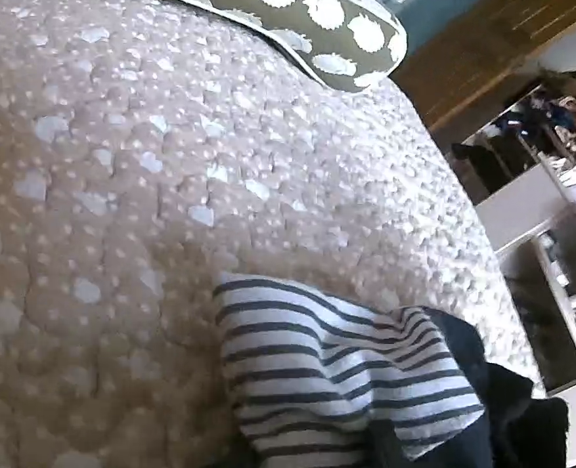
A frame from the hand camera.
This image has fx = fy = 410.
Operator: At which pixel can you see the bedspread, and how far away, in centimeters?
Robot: (25, 180), 12.8 centimeters
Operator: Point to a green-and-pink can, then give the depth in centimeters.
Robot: I can't tell, because I don't see any green-and-pink can.
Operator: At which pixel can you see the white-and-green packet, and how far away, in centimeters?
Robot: I can't see the white-and-green packet here.
